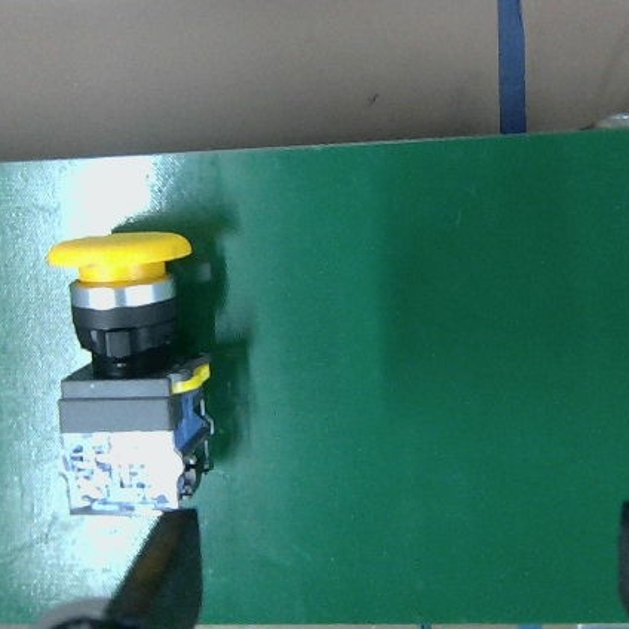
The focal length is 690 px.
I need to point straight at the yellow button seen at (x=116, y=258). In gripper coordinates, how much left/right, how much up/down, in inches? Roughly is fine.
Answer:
3 inches left and 2 inches up
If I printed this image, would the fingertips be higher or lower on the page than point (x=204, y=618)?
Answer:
higher
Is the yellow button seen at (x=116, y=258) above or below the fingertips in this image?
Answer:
above
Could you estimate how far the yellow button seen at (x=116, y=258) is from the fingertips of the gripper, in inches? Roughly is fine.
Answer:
4 inches
